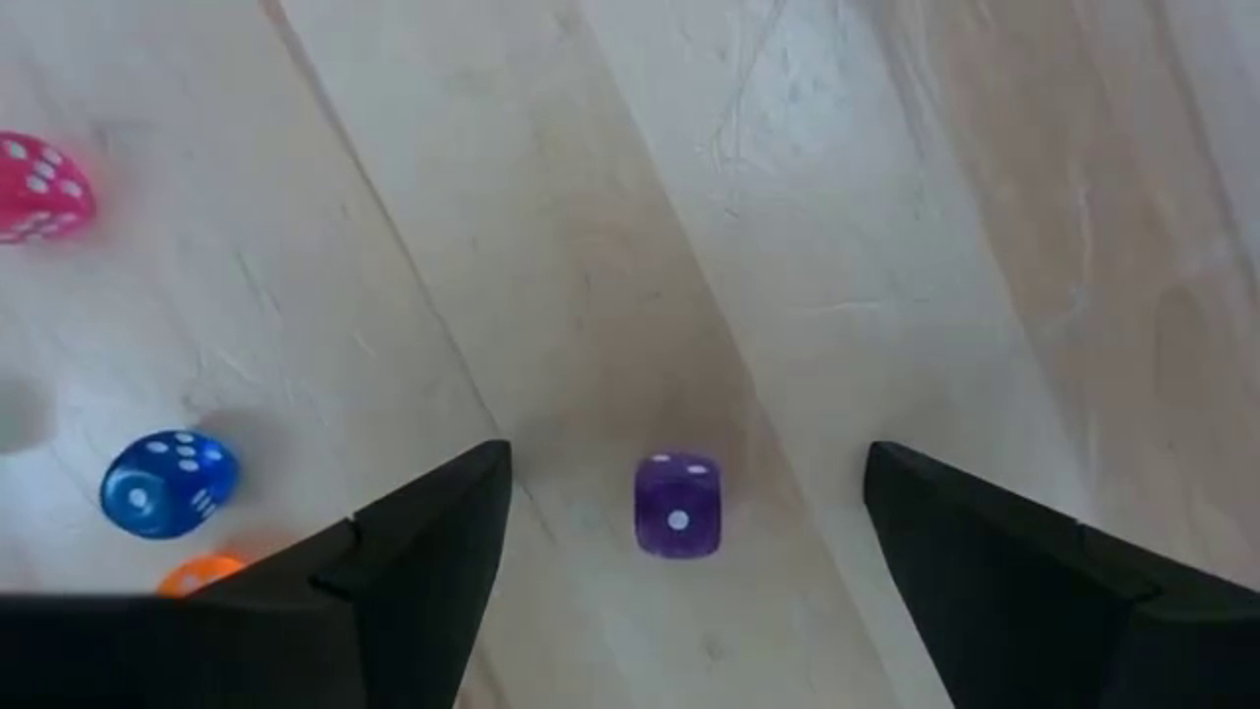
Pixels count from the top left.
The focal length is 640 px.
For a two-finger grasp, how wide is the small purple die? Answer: 13 mm
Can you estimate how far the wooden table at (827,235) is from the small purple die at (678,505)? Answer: 49 mm
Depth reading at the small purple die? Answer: 98 mm
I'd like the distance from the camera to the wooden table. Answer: 103 mm
